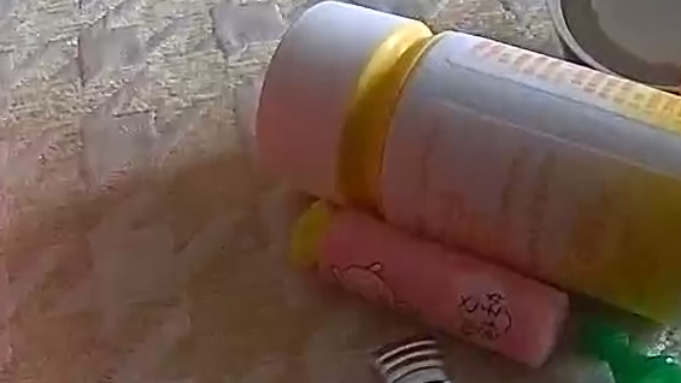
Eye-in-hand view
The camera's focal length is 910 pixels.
Q: What's the distance to the pink tube from the camera position? Report lengths in centimeters. Roughly is fine.
A: 18
Q: The pink tube, length end to end? Report lengths in centimeters. Roughly is fine.
A: 6
